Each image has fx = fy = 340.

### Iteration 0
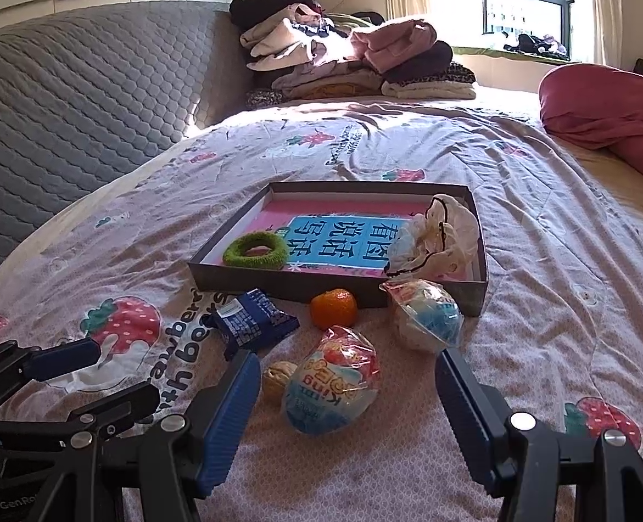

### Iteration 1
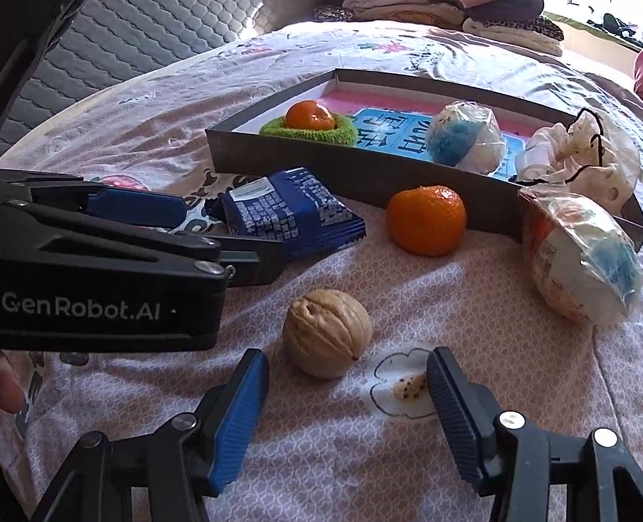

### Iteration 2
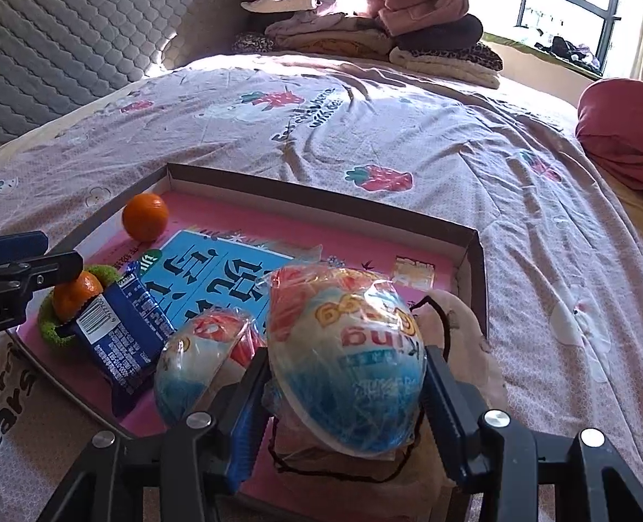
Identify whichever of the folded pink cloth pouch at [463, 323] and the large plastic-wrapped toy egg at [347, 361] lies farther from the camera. The folded pink cloth pouch.
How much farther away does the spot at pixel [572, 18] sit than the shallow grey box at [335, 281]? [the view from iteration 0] 166.8 centimeters.
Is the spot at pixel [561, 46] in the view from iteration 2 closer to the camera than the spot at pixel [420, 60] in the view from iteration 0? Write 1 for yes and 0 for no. 0
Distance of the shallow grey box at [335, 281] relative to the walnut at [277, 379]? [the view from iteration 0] 10.7 centimeters.
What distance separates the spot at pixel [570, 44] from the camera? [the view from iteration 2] 187.3 centimeters.
